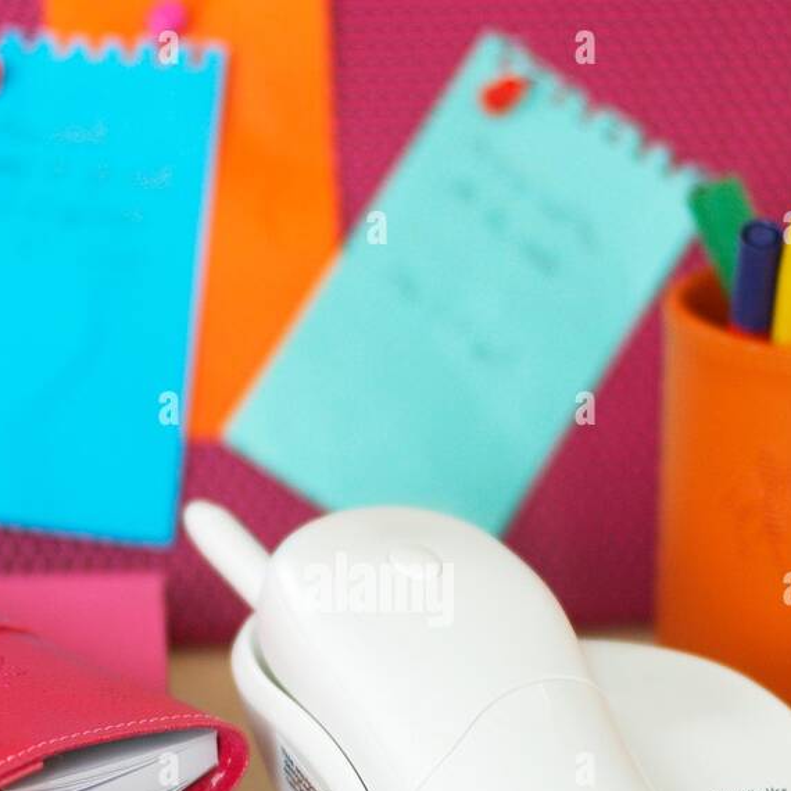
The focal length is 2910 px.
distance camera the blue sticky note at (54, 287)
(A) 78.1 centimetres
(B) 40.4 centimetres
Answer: A
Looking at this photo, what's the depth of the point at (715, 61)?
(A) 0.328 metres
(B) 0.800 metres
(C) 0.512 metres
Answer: B
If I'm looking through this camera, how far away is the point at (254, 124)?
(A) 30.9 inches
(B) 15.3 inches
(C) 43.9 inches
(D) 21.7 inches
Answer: A
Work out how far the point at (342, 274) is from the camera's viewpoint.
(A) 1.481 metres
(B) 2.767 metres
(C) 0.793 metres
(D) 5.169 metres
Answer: C
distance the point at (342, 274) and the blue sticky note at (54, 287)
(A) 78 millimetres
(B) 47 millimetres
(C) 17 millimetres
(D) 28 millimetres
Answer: A
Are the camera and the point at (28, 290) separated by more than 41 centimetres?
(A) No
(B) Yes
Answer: B
